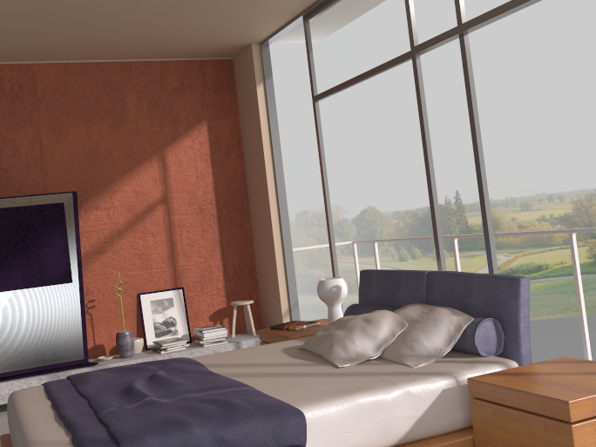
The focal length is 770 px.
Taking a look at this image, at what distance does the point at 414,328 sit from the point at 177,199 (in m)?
4.27

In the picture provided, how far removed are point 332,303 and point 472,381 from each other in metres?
2.18

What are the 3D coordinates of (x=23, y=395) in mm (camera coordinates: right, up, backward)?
(-1496, -935, -4262)

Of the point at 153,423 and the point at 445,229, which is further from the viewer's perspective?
the point at 445,229

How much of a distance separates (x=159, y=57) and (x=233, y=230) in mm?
1925

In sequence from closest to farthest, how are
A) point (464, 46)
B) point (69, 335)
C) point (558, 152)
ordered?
1. point (464, 46)
2. point (69, 335)
3. point (558, 152)

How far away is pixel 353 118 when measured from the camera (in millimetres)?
24555

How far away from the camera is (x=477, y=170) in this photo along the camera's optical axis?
4.76 metres

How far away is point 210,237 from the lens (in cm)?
796

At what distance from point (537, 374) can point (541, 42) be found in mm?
21391

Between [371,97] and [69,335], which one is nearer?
[69,335]

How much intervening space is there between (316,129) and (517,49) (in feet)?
59.4

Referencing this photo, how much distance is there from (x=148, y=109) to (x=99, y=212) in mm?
1149

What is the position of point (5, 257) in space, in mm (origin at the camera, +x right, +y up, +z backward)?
(-2561, -296, -6776)

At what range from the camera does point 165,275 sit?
7.76 m

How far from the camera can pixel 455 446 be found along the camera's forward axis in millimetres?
3448

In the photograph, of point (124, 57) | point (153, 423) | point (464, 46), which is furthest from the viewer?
point (124, 57)

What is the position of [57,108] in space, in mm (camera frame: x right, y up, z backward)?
(-2329, 1112, -7411)

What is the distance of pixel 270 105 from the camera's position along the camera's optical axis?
25.1ft

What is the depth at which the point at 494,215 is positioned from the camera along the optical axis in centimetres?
2346

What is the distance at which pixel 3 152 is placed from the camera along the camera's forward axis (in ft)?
23.6

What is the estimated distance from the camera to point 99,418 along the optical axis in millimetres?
3364

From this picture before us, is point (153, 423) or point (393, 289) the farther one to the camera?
point (393, 289)
